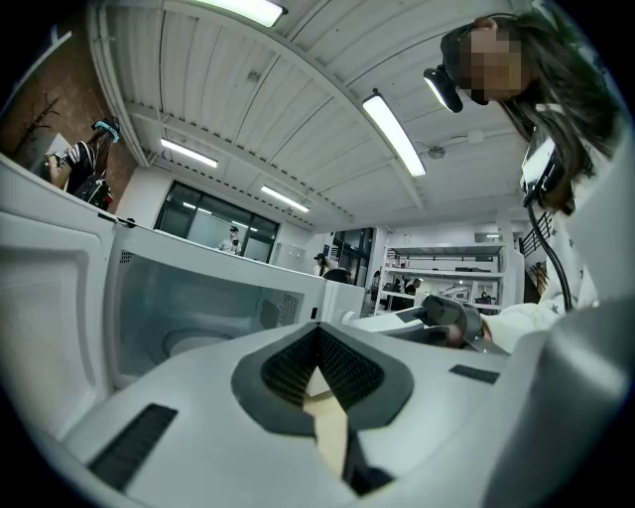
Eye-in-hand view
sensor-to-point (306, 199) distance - 3.40 m
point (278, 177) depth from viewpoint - 2.66 m
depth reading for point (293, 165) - 2.45 m
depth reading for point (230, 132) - 1.78 m
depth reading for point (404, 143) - 1.26 m
